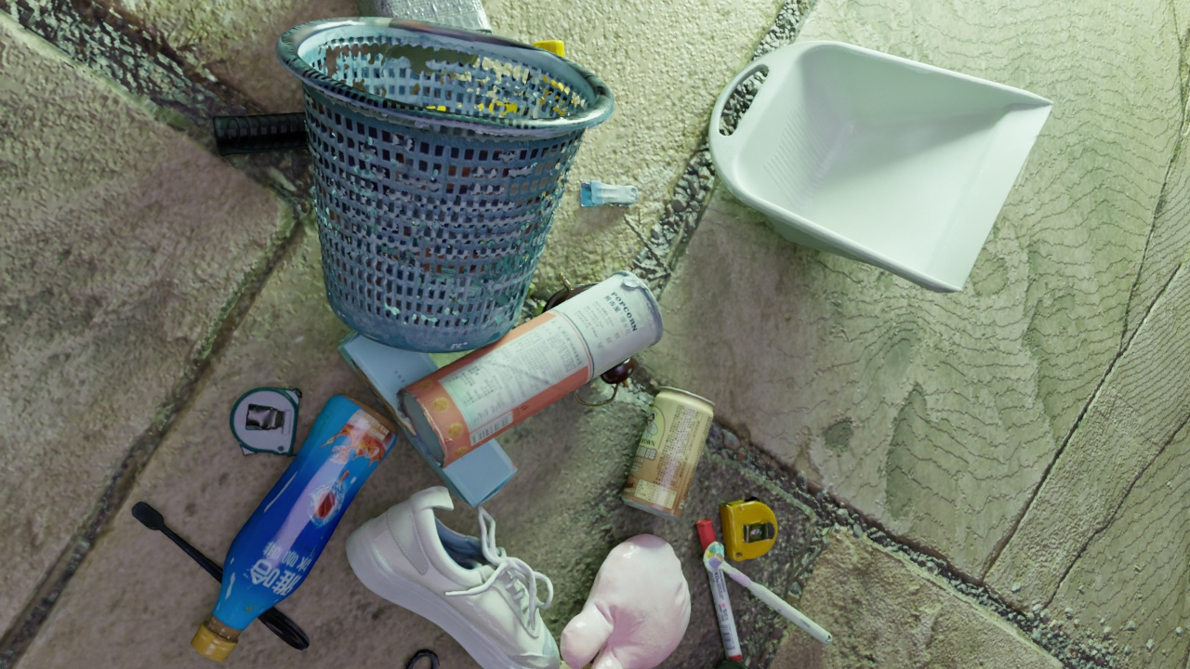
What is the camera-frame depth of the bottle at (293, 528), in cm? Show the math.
Opposite edges: (369, 408), (205, 655)
Actual size across the view: about 23.5 cm
Size in pixels = sqrt((369 - 205)^2 + (655 - 408)^2) = 296 px
Focal length: about 850 px
Distance = focal length * actual size / size in pixels = 850 * 23.5 / 296 = 67.5 cm
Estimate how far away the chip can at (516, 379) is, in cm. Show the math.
Opposite edges: (416, 431), (652, 293)
Actual size across the view: about 21.8 cm
Size in pixels = sqrt((652 - 416)^2 + (431 - 293)^2) = 273 px
Distance = focal length * actual size / size in pixels = 850 * 21.8 / 273 = 67.9 cm
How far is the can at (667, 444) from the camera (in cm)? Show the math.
Opposite edges: (688, 392), (648, 511)
Actual size across the view: about 11.9 cm
Size in pixels = sqrt((688 - 648)^2 + (511 - 392)^2) = 126 px
Distance = focal length * actual size / size in pixels = 850 * 11.9 / 126 = 80.3 cm
